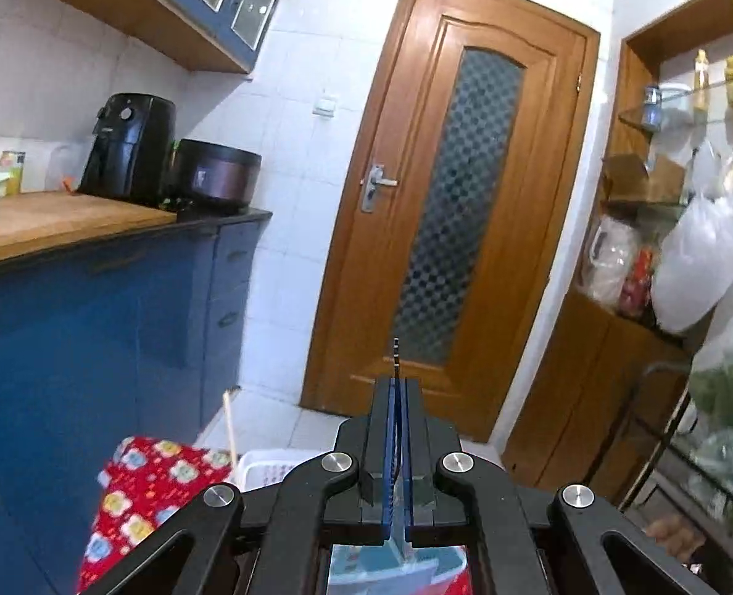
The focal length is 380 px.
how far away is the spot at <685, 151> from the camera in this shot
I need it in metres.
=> 0.882 m or so.
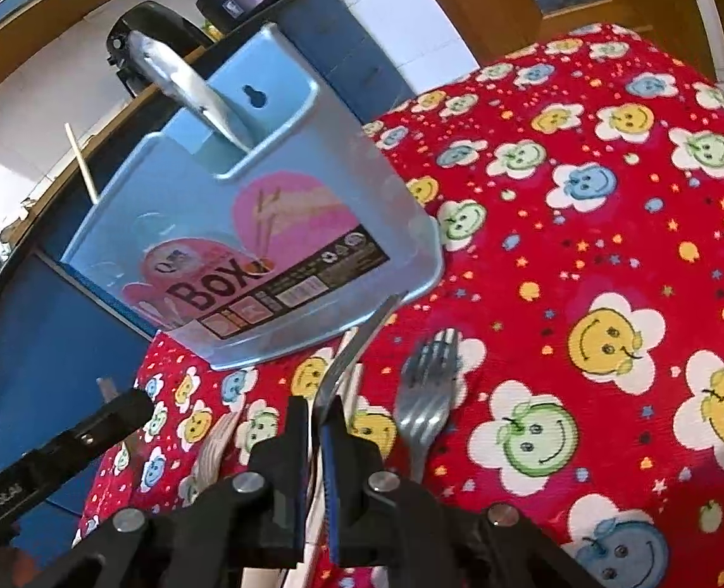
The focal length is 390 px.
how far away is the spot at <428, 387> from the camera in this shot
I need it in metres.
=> 0.154 m or so.
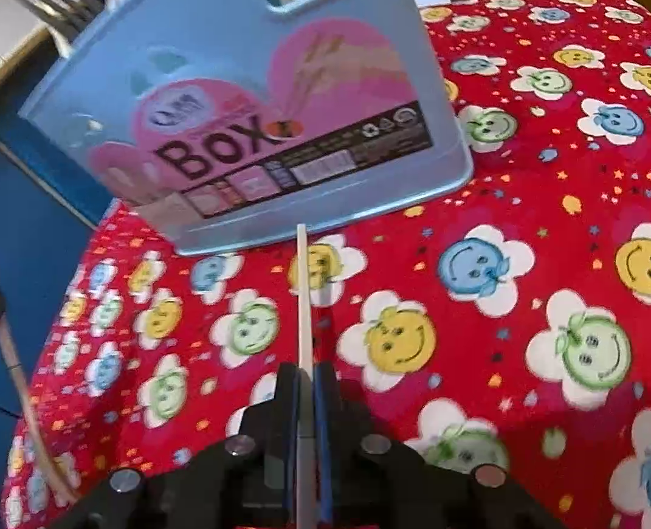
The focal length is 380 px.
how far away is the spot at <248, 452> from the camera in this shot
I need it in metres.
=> 0.073 m or so.
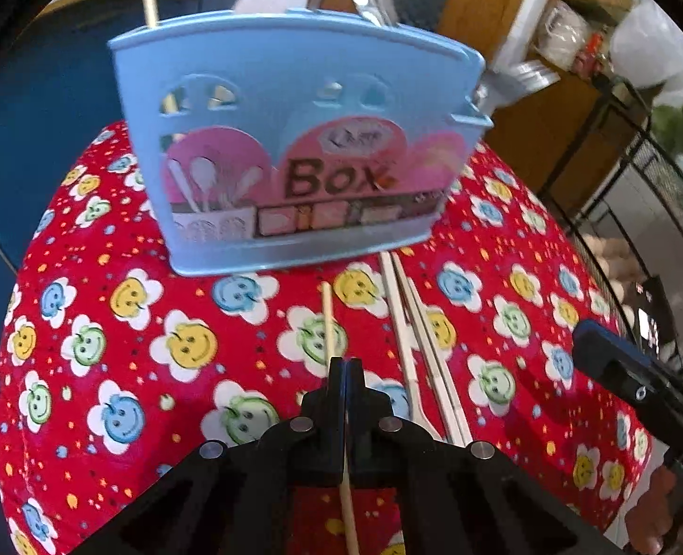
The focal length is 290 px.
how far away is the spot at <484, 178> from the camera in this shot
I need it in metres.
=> 0.303 m or so.
